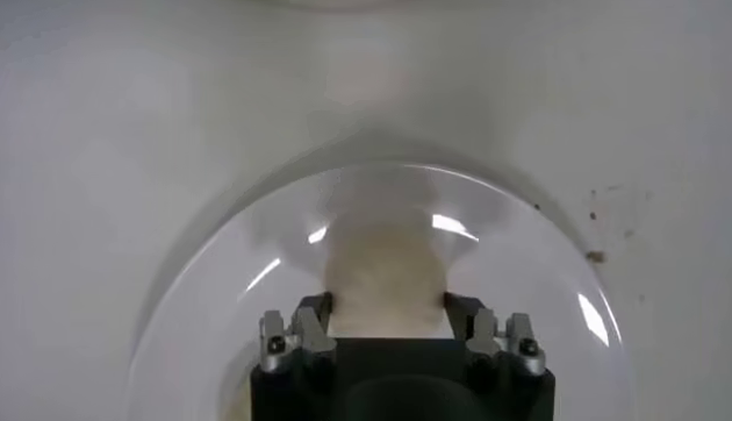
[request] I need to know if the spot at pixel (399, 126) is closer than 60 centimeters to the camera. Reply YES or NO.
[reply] YES.
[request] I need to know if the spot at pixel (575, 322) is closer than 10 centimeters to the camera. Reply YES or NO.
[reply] NO.
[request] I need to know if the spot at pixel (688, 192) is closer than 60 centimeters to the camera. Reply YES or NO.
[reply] YES.
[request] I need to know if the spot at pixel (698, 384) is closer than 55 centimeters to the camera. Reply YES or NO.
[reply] YES.
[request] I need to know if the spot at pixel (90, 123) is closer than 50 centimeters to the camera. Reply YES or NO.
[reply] YES.
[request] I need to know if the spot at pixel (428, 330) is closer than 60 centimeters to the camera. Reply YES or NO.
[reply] YES.
